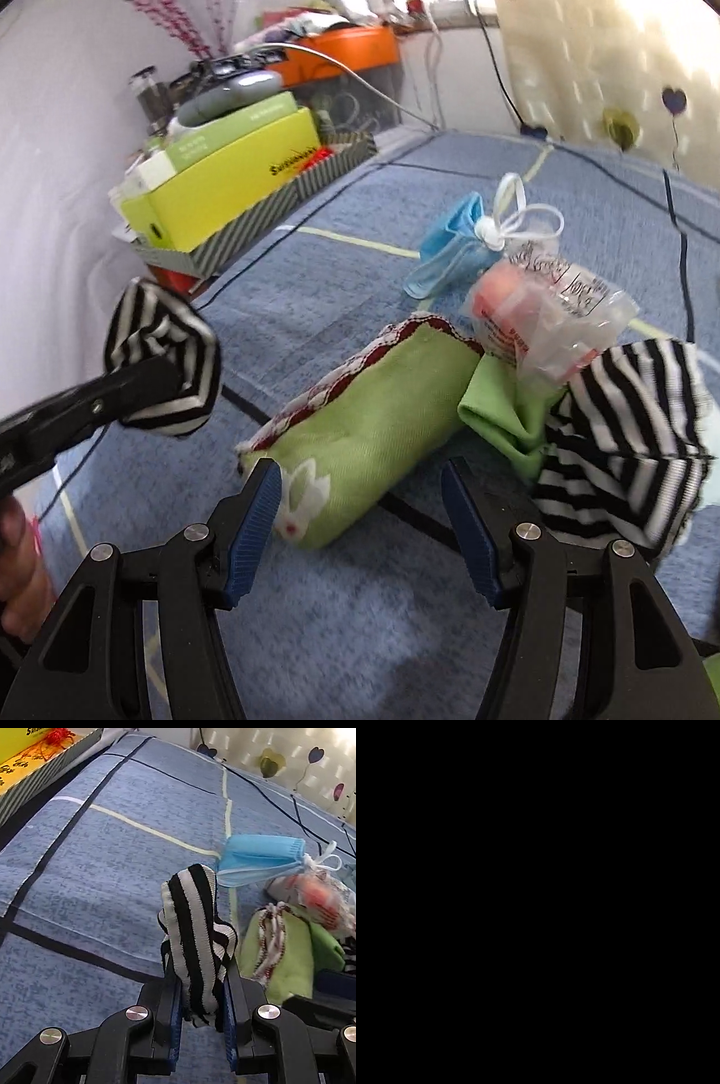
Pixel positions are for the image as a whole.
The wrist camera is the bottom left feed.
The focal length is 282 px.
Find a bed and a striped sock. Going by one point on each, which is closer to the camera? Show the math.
Bed: pixel (72, 909), depth ≈ 17.3 cm
Striped sock: pixel (195, 940), depth ≈ 9.7 cm
Depths: 9.7 < 17.3
Answer: striped sock
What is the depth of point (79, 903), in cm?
17.9
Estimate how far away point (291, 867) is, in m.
0.235
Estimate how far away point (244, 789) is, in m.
0.500
